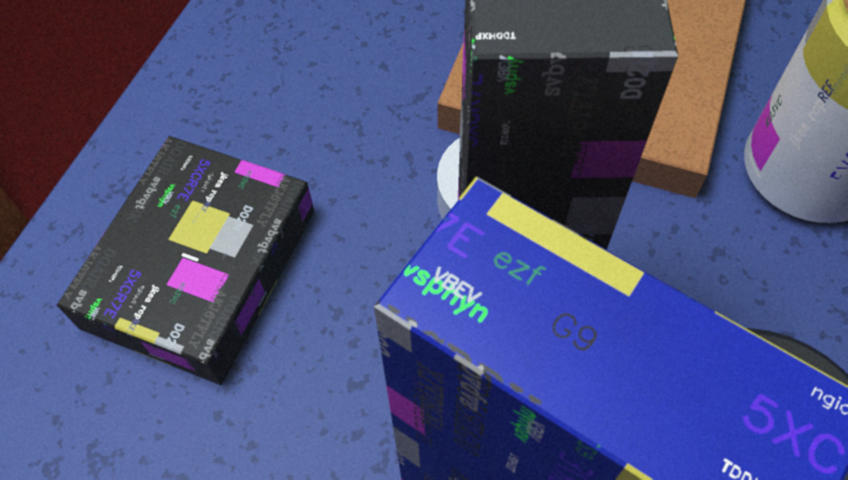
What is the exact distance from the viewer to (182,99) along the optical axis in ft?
1.365

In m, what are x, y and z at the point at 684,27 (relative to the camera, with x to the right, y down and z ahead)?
(0.126, -0.103, 0.407)

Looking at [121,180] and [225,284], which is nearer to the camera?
[225,284]

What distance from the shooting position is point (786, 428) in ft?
0.512

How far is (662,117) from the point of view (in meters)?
0.381

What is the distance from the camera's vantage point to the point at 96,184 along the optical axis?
0.392 m

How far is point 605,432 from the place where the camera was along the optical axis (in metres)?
0.156

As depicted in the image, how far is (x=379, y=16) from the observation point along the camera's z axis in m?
0.441

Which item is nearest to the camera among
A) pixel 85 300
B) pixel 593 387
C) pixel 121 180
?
pixel 593 387

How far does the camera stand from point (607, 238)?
9.84 inches

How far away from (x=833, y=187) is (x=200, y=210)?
263 millimetres

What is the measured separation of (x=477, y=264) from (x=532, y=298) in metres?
0.013

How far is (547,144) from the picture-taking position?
208 mm

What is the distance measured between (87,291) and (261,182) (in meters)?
0.083

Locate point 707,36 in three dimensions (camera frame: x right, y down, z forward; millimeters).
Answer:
(136, -98, 404)

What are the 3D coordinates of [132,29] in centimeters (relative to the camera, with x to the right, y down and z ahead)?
(-50.1, -36.2, 144.5)

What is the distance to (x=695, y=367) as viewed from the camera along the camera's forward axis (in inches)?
6.38

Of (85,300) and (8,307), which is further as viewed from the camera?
(8,307)

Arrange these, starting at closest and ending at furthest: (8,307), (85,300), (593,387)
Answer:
(593,387), (85,300), (8,307)

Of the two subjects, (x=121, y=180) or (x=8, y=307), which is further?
(x=121, y=180)

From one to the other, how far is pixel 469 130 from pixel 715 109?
220 mm

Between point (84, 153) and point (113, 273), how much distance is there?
90 mm

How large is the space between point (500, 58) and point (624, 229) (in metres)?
0.212
